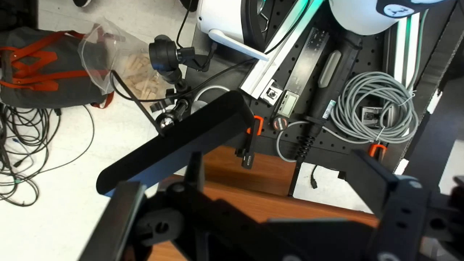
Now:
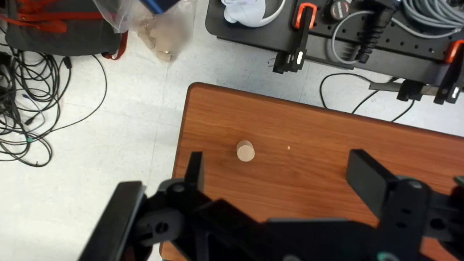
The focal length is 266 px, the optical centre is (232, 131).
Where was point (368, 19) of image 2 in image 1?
[305, 127]
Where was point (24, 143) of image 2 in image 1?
[11, 184]
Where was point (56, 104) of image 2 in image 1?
[45, 148]
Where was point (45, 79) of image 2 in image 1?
[35, 125]
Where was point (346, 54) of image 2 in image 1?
[289, 151]
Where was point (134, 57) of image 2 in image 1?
[120, 106]
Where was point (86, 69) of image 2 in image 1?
[74, 116]
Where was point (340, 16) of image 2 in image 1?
[281, 128]
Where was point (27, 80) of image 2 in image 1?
[17, 126]
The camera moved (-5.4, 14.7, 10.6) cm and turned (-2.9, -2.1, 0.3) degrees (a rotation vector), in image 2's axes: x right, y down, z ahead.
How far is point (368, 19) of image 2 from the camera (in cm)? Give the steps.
Same point in image 1: (305, 127)
Lens distortion: small
Without the rotation = (305, 127) rotated by (2.9, 2.1, -0.3) degrees = (316, 113)
Shift in y = 113 - 19 = 94 px
Pixels from centre = 113 - 131 = -18 px
Depth = (focal length * move down - pixels from centre * move ahead) / shift = (266 * 14.7 - (-18) * 10.6) / 94 = (3910.2 - (-190.8)) / 94 = 4101 / 94 = 43.6 cm
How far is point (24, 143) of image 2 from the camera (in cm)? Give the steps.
Same point in image 1: (11, 184)
Lens distortion: small
Without the rotation = (11, 184) rotated by (2.9, 2.1, -0.3) degrees = (29, 170)
Shift in y = 170 - 143 = 27 px
Pixels from centre = 170 - 131 = 39 px
Depth = (focal length * move down - pixels from centre * move ahead) / shift = (266 * 14.7 - 39 * 10.6) / 27 = (3910.2 - 413.4) / 27 = 3496.8 / 27 = 129.5 cm
